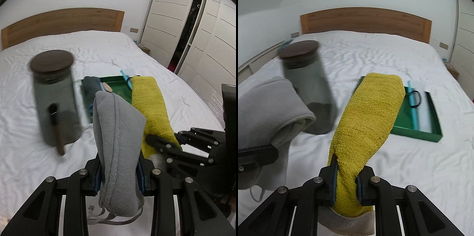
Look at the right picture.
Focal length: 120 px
Input: From this vantage point, how far off is the yellow slipper at (370,117)?
(1) 316 millimeters (2) 95 millimeters (3) 174 millimeters
Output: 2
Input: From this vantage point, how far off is the surface at (419,50)?
(1) 581 millimeters (2) 904 millimeters (3) 240 millimeters (4) 373 millimeters
Output: 2
Input: From this vantage point, how far off is the surface at (394,96)?
(1) 185 millimeters (2) 101 millimeters
Output: 2
Input: From this vantage point, how far off is the surface at (443,146)?
(1) 515 millimeters (2) 293 millimeters
Output: 2
Input: From this vantage point, how far off is the surface at (413,66)?
(1) 1296 millimeters (2) 700 millimeters
Output: 2
Input: From this vantage point, how far off is the surface at (380,136)?
(1) 89 millimeters (2) 158 millimeters (3) 280 millimeters
Output: 1
Input: Where along the depth axis is the surface at (290,187), counting from the camera?
(1) 327 millimeters (2) 511 millimeters (3) 801 millimeters (4) 209 millimeters
Output: 4
Input: Camera-to-surface at (408,39) range?
(1) 1032 millimeters (2) 307 millimeters (3) 1892 millimeters (4) 563 millimeters
Output: 1
